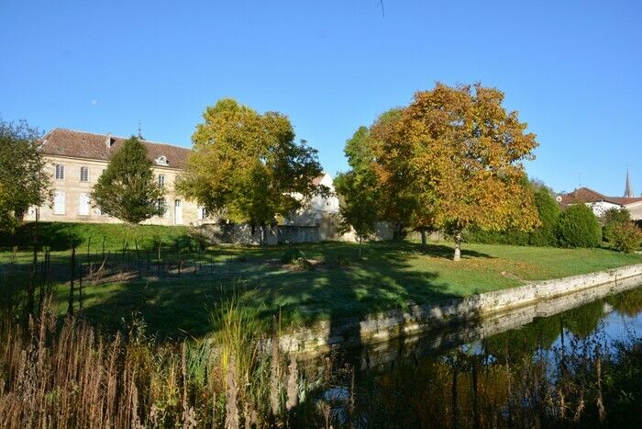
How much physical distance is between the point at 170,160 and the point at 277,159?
25.7m

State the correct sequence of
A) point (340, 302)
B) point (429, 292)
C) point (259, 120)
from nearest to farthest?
point (340, 302) → point (429, 292) → point (259, 120)

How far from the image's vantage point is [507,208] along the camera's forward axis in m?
21.2

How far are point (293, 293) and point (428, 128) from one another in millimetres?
12872

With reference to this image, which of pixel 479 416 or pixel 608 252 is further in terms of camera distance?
pixel 608 252

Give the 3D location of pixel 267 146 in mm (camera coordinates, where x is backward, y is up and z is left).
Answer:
(-31844, 4294, 3394)

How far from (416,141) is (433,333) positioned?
1167 cm

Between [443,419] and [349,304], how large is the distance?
6190 millimetres

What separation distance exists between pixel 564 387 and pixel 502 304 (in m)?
10.3

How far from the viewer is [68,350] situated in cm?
454

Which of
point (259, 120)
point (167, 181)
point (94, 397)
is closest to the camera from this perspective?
point (94, 397)

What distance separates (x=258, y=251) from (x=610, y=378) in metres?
22.5

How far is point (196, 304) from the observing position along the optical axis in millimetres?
10008

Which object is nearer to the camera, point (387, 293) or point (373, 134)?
point (387, 293)

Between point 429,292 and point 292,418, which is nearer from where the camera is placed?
point 292,418

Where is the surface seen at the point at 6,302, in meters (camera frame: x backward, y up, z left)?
(-5.72, -1.00, 3.57)

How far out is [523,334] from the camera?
38.8 feet

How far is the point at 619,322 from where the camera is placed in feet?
44.9

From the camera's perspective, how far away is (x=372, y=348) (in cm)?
1026

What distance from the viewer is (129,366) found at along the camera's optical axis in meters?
4.26

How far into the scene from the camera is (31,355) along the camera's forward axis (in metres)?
4.39

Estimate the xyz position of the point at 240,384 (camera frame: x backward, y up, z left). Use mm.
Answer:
(-4547, -1533, 725)

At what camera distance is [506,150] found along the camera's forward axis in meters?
21.7
